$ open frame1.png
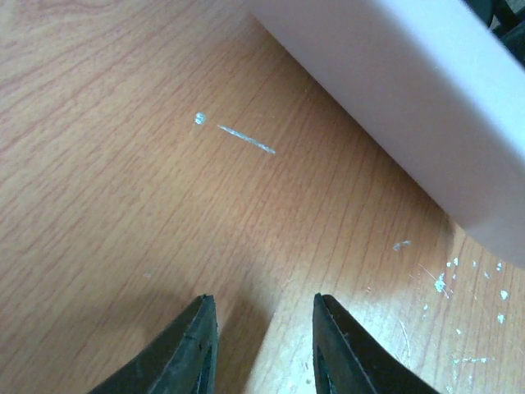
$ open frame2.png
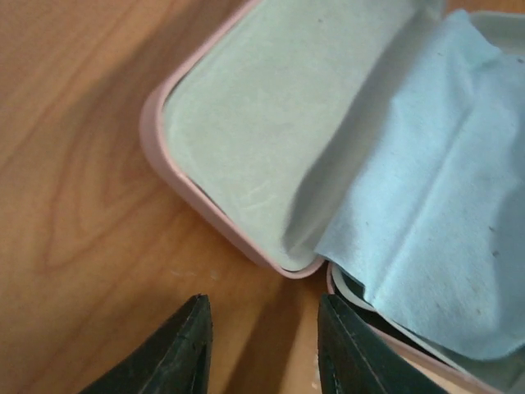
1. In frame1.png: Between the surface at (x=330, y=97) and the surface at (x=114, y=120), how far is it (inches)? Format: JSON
{"estimate_in": 3.7}
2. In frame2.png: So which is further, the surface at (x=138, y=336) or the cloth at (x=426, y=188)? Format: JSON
{"estimate": "cloth at (x=426, y=188)"}
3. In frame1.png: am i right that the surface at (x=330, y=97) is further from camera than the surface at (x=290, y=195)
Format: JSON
{"estimate": true}
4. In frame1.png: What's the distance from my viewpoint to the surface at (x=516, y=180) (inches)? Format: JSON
{"estimate_in": 3.7}
